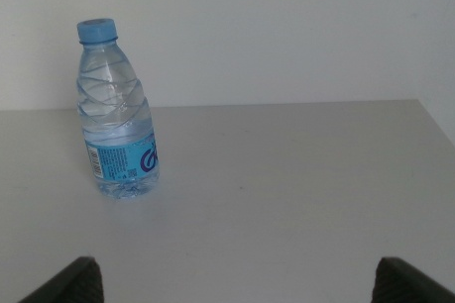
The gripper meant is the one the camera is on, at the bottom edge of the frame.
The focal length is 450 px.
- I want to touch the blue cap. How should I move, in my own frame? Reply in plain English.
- 10.2 cm to the left, 5.3 cm up and 27.8 cm forward from the fingertips.
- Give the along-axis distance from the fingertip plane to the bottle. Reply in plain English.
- 27.6 cm ahead.
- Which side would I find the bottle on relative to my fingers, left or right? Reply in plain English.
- Left, I think.
